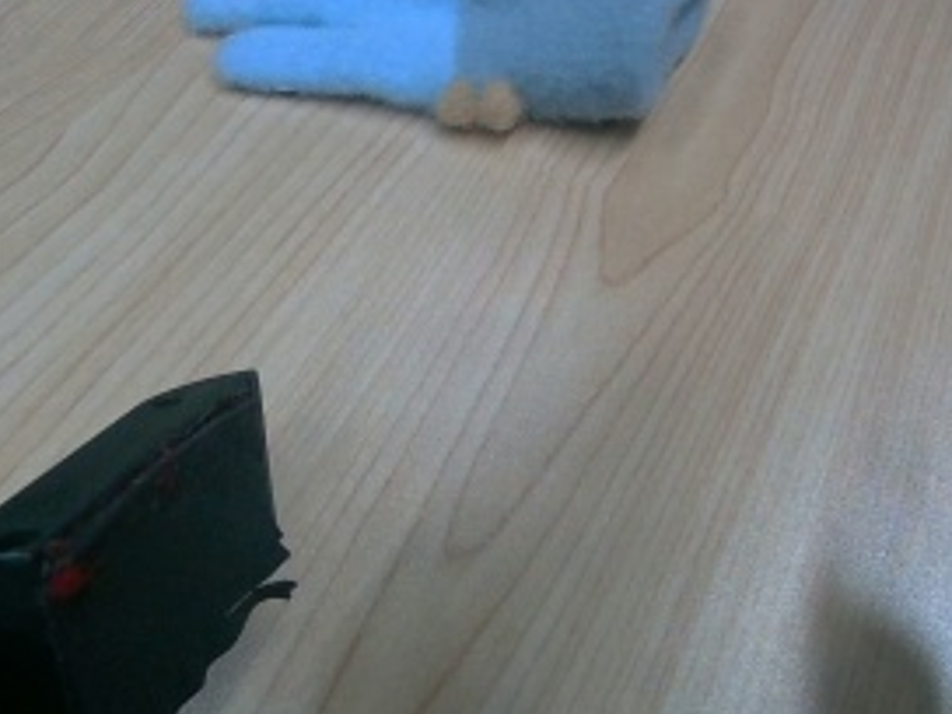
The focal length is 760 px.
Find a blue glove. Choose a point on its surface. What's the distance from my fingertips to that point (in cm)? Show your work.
Where the fingertips would meet: pixel (621, 432), depth ≈ 11.4 cm
Blue glove: pixel (491, 43), depth ≈ 16.5 cm
Ahead = object depth - fingertip depth = 16.5 - 11.4 = 5.1 cm
Right of the fingertips ≈ -2.4 cm
Down from the fingertips ≈ -8.1 cm
Straight-line distance = √(ahead² + right² + down²) = √(5.1² + (-2.4)² + (-8.1)²) = 9.9 cm
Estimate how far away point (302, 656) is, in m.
0.10
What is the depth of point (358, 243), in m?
0.15
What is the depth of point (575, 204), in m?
0.15
